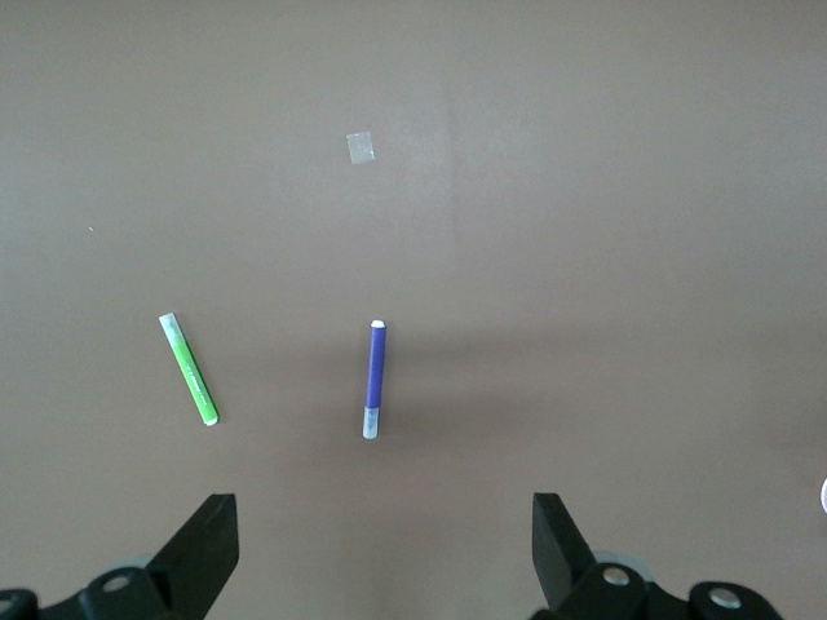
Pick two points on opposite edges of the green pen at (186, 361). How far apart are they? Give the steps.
Real size ≈ 13.3 cm
Edge pixels: (165, 314), (214, 424)
Size in the image = √((214 − 165)² + (424 − 314)²) = 120 px
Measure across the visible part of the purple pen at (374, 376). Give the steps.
Real size ≈ 13.6 cm
Edge pixels: (370, 438), (379, 320)
Size in the image = √((379 − 370)² + (438 − 320)²) = 118 px
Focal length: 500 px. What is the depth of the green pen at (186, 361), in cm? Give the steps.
Distance from the camera = focal length × real size / size in the image = 500 × 13.3 / 120 = 55.4 cm
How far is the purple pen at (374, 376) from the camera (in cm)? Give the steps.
Distance from the camera = focal length × real size / size in the image = 500 × 13.6 / 118 = 57.6 cm
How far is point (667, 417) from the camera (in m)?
0.56
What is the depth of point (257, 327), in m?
0.55
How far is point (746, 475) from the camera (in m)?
0.57
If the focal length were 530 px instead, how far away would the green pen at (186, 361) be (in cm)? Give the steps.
Distance from the camera = focal length × real size / size in the image = 530 × 13.3 / 120 = 58.7 cm
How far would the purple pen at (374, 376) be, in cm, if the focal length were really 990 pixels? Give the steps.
Distance from the camera = focal length × real size / size in the image = 990 × 13.6 / 118 = 114.1 cm
